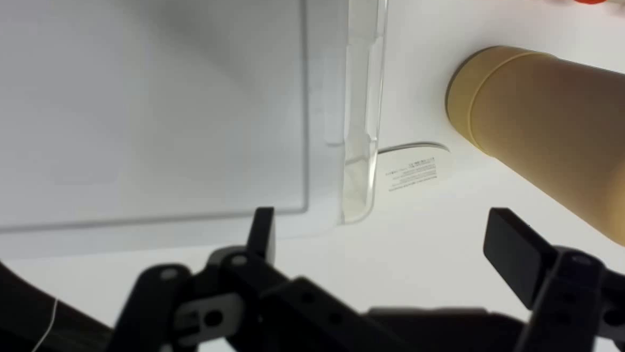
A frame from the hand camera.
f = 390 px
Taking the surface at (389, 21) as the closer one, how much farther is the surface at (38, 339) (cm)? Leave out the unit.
89.0

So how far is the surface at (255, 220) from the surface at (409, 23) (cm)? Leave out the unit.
28.3

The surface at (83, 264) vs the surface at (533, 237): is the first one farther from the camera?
yes

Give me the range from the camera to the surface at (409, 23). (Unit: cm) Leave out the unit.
35.5

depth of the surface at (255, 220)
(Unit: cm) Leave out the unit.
14.3

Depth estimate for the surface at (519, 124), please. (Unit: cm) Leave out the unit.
29.9

